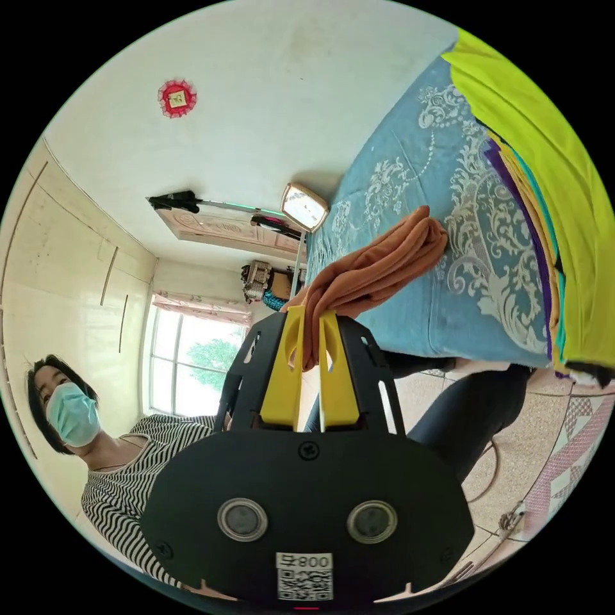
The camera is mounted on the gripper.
Q: State how much farther from the camera the spot at pixel (212, 228) is than the spot at pixel (421, 168).
[A] 1.79 meters
[B] 0.28 meters
[C] 0.97 meters
[D] 0.52 meters
A: A
Q: Of the two, the spot at pixel (182, 351) and the spot at pixel (316, 220), which is closest to the camera?
[A] the spot at pixel (316, 220)
[B] the spot at pixel (182, 351)
A: A
Q: Tell me the distance between the camera and the spot at pixel (262, 296).
[A] 1.68 meters
[B] 3.31 meters
A: B
Q: Quick check: how far is the spot at pixel (158, 273) from the spot at pixel (421, 168)?
[A] 10.44 meters
[B] 2.32 meters
[C] 4.92 meters
A: C
Q: Between the spot at pixel (336, 186) and the spot at pixel (158, 273), what's closest to the camera?
[A] the spot at pixel (336, 186)
[B] the spot at pixel (158, 273)
A: A
Q: distance from the spot at pixel (336, 186) to the spot at pixel (316, 220)?
[A] 0.35 meters
[B] 1.33 meters
[C] 0.69 meters
A: A
